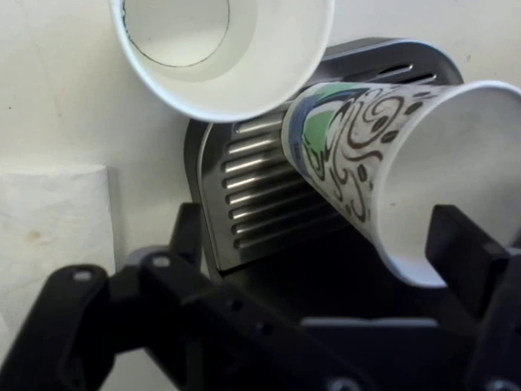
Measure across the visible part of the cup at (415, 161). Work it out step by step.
Physical size ≈ 8.3 cm
Opposite edges: (415, 85), (417, 286)
Size in pixels = sqrt((417 - 415)^2 + (286 - 85)^2) = 201 px
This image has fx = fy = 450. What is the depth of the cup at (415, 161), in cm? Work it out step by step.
Depth = focal length * physical size / size in pixels = 450 * 8.3 / 201 = 18.6 cm
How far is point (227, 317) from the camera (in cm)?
8.8
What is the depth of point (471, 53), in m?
0.352
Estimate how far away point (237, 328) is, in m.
0.085
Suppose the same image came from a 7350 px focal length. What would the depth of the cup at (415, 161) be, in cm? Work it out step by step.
Depth = focal length * physical size / size in pixels = 7350 * 8.3 / 201 = 303.5 cm
